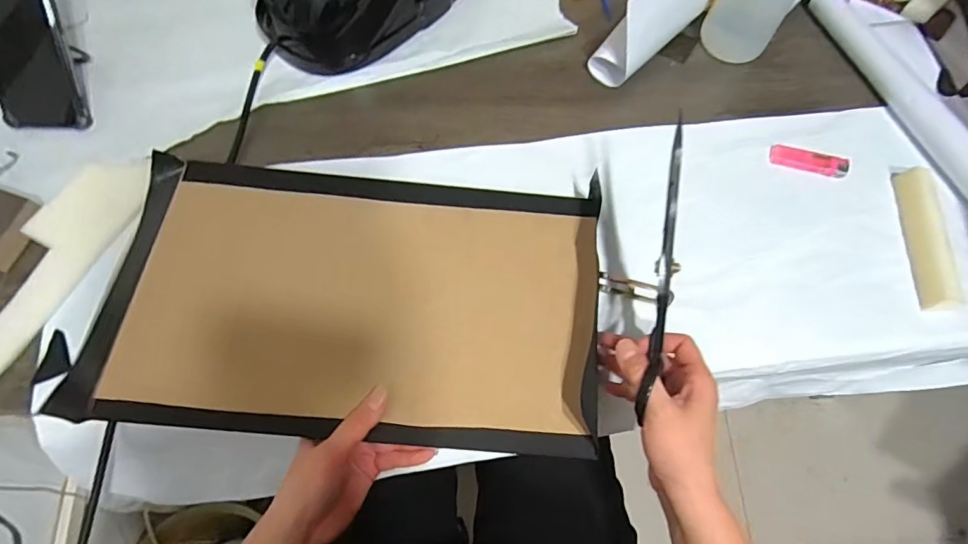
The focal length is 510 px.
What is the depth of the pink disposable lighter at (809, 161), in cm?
53.8
